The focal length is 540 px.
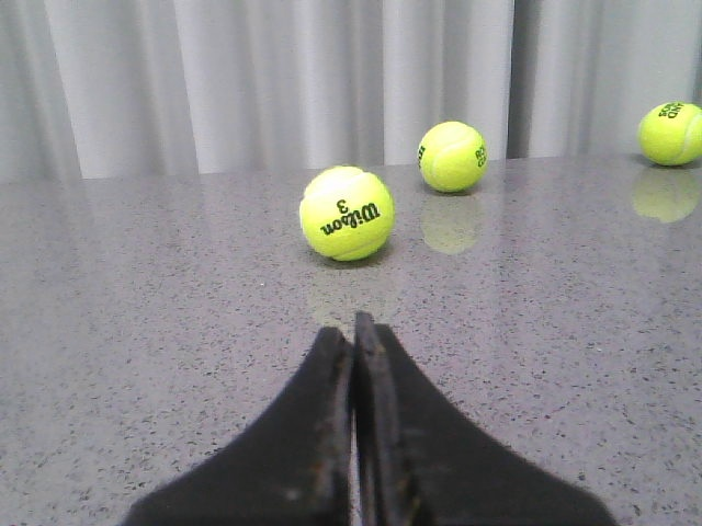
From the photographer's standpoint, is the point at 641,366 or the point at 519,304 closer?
the point at 641,366

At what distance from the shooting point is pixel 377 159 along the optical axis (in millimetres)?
677

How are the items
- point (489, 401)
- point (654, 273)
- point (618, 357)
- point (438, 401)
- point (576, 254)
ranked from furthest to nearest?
point (576, 254) → point (654, 273) → point (618, 357) → point (489, 401) → point (438, 401)

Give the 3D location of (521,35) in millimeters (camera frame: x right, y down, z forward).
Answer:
(198, -237, 632)

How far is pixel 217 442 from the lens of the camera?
0.23 metres

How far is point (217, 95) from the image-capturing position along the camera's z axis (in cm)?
63.9

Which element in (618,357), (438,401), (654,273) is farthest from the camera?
(654,273)

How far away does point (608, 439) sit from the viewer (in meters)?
0.22

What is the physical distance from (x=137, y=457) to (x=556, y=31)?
596 millimetres

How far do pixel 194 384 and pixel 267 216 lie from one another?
253mm

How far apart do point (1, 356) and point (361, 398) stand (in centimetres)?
27.9

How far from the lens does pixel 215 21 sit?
0.61 m

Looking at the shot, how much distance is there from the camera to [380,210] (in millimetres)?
370

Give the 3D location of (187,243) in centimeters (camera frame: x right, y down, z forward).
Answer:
(-13.7, 0.4, 44.8)

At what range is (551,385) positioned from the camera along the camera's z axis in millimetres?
251

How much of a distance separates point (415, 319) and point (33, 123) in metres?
0.58

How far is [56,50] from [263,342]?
48.8 centimetres

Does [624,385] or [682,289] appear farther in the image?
[682,289]

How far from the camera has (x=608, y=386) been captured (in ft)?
0.82

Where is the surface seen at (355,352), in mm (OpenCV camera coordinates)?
(1, 24, 115)

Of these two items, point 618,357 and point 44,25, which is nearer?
point 618,357

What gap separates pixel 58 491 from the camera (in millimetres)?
209

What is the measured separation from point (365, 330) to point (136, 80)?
0.62 m
